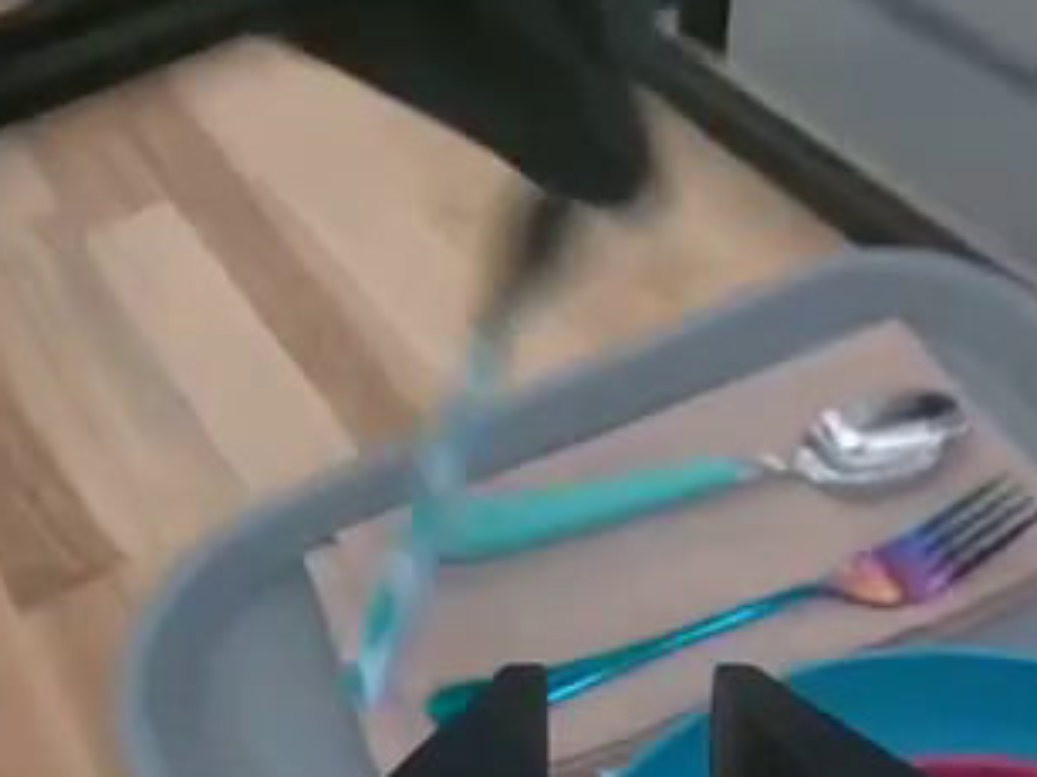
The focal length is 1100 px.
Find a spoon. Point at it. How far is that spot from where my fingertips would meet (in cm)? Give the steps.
Where the fingertips would meet: at (634, 703), depth ≈ 10.9 cm
Spoon: at (876, 444), depth ≈ 38.8 cm
Ahead = object depth − fingertip depth = 38.8 − 10.9 = 27.9 cm
Right of the fingertips ≈ 11.3 cm
Down from the fingertips ≈ -4.4 cm
Distance = √(ahead² + right² + down²) = √(27.9² + 11.3² + (-4.4)²) = 30.4 cm
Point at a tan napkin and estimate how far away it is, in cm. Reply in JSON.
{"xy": [545, 606], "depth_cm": 36.3}
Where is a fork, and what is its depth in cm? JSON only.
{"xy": [913, 565], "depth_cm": 36.2}
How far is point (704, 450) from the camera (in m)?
0.399
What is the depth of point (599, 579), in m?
0.369
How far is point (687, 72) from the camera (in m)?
0.530
